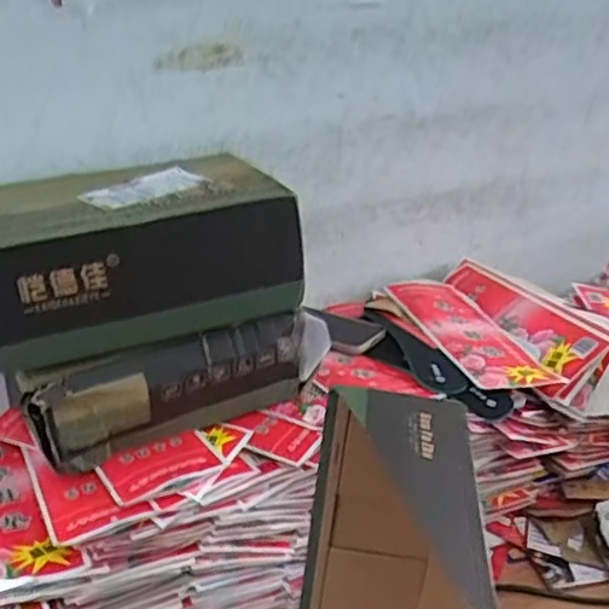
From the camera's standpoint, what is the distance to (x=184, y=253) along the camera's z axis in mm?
712

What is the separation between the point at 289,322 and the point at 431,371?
0.660 ft

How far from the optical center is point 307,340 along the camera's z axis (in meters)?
0.833

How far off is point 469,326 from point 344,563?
1.292 feet

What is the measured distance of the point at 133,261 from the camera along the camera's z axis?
0.694 meters

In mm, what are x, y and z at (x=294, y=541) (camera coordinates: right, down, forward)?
(-12, 272, 842)

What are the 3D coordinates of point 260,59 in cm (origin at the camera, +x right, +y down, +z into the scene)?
(-5.6, -31.1, 93.9)

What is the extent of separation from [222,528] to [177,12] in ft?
1.925

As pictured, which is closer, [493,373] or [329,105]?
[493,373]

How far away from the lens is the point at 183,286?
72.9 centimetres

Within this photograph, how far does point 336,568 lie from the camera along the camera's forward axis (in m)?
0.780

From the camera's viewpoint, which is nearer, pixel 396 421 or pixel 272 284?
pixel 396 421

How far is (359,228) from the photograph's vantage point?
3.555ft

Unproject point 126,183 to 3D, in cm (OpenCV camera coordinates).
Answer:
(-19.5, -13.3, 80.4)

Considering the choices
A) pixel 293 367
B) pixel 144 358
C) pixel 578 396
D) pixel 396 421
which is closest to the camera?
pixel 396 421

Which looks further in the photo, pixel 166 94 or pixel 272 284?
pixel 166 94

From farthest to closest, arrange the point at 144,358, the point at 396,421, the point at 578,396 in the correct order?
the point at 578,396 → the point at 144,358 → the point at 396,421

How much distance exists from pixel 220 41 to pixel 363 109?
0.733ft

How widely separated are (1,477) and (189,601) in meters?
0.249

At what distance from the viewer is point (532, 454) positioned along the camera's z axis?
945 millimetres

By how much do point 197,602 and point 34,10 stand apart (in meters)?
0.665

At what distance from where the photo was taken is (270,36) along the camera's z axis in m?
0.946

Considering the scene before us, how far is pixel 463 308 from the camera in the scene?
1.083 metres
